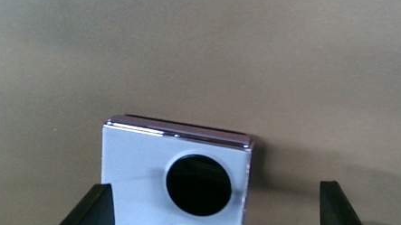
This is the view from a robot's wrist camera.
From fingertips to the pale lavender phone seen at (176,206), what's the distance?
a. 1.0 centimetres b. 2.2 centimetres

b. 2.2 centimetres

